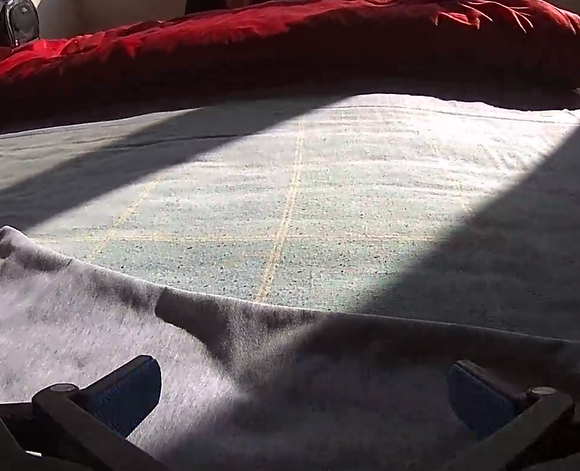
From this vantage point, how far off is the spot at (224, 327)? ~27.1cm
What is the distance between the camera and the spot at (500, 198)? ~39.7cm
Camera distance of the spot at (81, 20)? ~228.1cm
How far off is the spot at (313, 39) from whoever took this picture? ~76.6cm
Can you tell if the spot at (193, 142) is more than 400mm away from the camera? yes
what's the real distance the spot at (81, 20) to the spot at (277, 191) ~258.1cm
